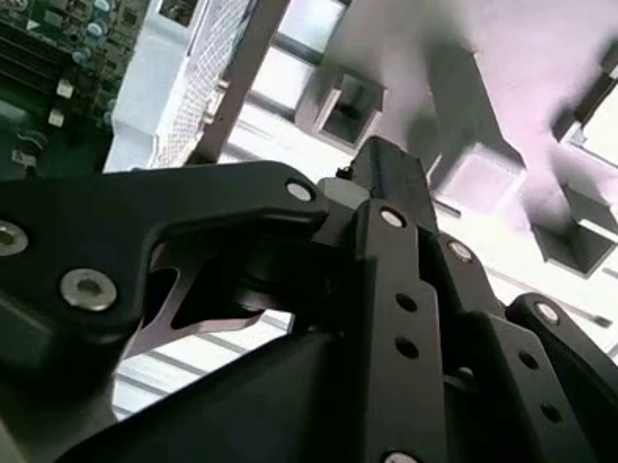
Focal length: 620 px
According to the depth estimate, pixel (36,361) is 2.9 inches from the camera.
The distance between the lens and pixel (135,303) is 3.1 inches.
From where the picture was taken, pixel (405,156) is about 6.5 inches away.
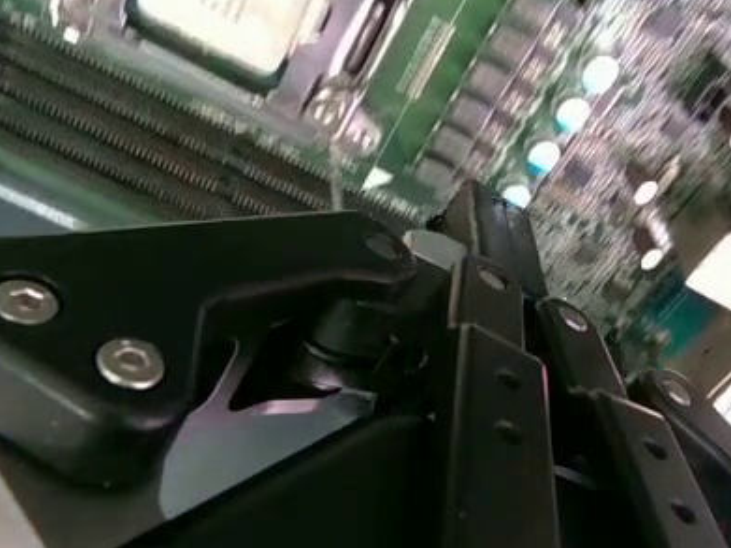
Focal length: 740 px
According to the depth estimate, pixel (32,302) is 3.0 inches from the camera.
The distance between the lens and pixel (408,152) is 8.4 inches.
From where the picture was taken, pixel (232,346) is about 3.9 inches away.
